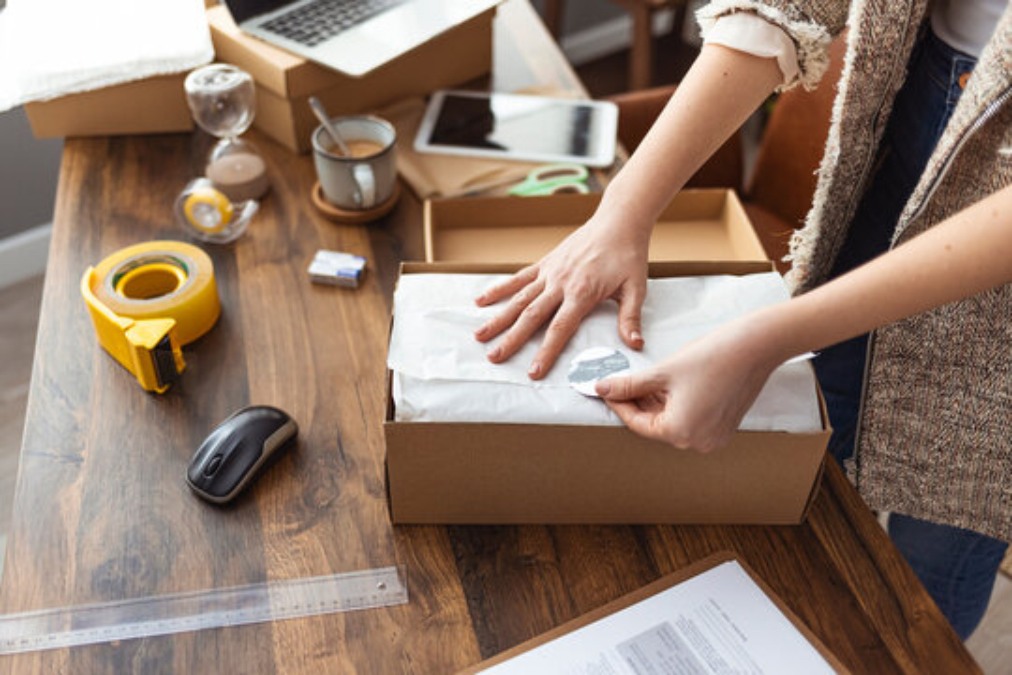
Question: Compute the real length of the tablet.
Answer: 202 mm

Question: The yellow tape dispenser at pixel (152, 306) — how wide is it in reality?
Answer: 118 mm

Question: Jaw opening for the black computer mouse?
Answer: 49 mm

Question: Let's figure out how wide the open cardboard box at pixel (595, 462) is.
Answer: 323 mm

